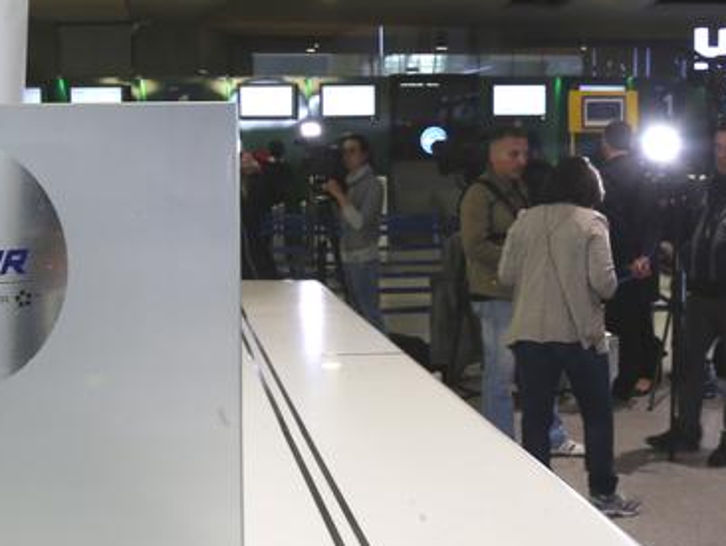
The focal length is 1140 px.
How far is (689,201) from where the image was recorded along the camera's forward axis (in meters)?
5.57

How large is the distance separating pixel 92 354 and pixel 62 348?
2 centimetres

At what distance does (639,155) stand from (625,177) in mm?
269

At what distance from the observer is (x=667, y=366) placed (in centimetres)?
703

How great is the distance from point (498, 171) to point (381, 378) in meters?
2.47

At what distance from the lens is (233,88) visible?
8.55 meters

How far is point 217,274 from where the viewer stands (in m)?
0.78

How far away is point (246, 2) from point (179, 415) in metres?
11.1

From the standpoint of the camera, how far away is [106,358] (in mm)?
787

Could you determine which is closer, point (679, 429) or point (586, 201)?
point (586, 201)

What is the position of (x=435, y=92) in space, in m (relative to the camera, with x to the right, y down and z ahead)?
(0.57, -1.41, 8.90)

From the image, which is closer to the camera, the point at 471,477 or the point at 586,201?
the point at 471,477

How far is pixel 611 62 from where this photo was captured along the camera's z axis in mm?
13902

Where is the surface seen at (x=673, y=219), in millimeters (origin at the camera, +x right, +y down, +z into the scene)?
(1566, -270, 5743)

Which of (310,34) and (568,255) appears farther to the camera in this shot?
(310,34)

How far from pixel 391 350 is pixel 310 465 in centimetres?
118

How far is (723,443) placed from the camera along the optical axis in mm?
4763

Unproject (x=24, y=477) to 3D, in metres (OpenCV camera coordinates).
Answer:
(-0.23, 0.14, 0.79)

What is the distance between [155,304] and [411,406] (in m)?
1.31

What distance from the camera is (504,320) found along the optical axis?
458cm

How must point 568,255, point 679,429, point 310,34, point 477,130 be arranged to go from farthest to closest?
1. point 310,34
2. point 477,130
3. point 679,429
4. point 568,255

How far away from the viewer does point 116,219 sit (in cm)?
78

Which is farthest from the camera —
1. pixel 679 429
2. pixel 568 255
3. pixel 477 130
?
pixel 477 130
